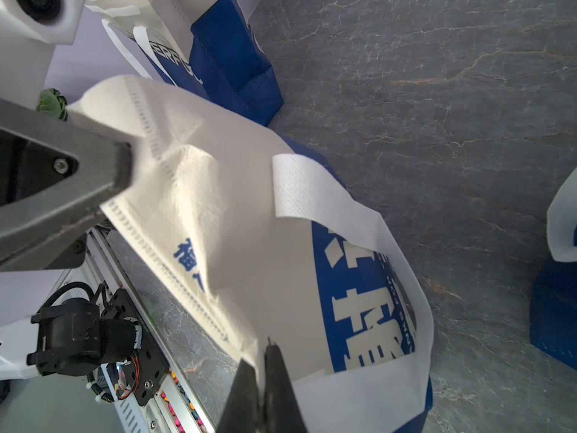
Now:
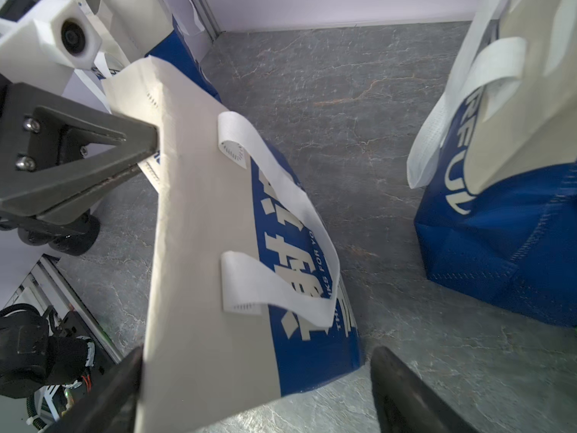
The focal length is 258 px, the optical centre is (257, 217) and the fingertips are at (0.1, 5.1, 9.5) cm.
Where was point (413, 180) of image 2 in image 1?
[557, 244]
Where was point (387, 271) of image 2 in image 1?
[472, 321]
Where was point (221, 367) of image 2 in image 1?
out of view
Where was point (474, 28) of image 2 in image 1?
out of view
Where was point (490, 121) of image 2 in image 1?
out of view
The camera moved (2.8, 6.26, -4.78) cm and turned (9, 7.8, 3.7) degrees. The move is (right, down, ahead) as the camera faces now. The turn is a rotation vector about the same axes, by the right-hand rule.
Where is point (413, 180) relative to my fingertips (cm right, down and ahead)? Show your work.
Match in image 1: (557, 244)
Lens distortion: small
With the camera's turn undone = (557, 244) rotated by (-9, -7.8, -3.7) degrees = (493, 263)
Parallax in y = 263 − 180 = 83 px
Pixels from centre = 263 − 217 = 46 px
Depth = (focal length × move down − pixels from centre × move ahead) / parallax = (258 × 6.26 − 46 × (-4.78)) / 83 = (1615.08 − (-219.88)) / 83 = 1834.96 / 83 = 22.1 cm
Right of the camera ≈ 13.3 cm
Down from the camera ≈ -3.0 cm
Offset = (right, down, depth) − fingertips = (13.3, -3.0, 22.1) − (0.1, 5.1, 9.5) = (13.2, -8.1, 12.6) cm
If I closed now, would that point be between the fingertips? no
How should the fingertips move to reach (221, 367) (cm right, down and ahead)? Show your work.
Match in image 1: out of view, so can't triangulate
Depth ≈ 10.1 cm
Right of the camera ≈ -1.4 cm
Down from the camera ≈ 5.5 cm
Offset = (right, down, depth) − fingertips = (-1.4, 5.5, 10.1) − (0.1, 5.1, 9.5) = (-1.5, 0.4, 0.6) cm
If I closed now, would that point be between the fingertips? yes
